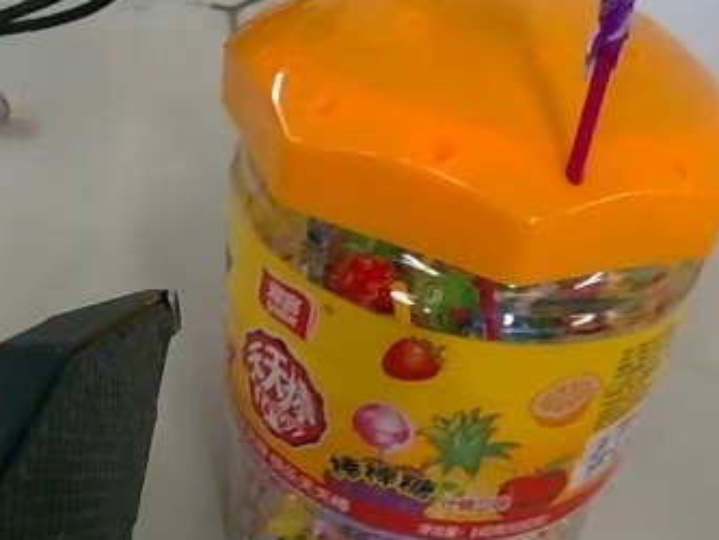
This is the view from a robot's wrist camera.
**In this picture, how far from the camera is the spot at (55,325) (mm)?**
about 85 millimeters

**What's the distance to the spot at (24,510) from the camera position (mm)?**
about 66 millimeters

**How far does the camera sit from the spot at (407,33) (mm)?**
about 209 millimeters

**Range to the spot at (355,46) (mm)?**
about 209 millimeters

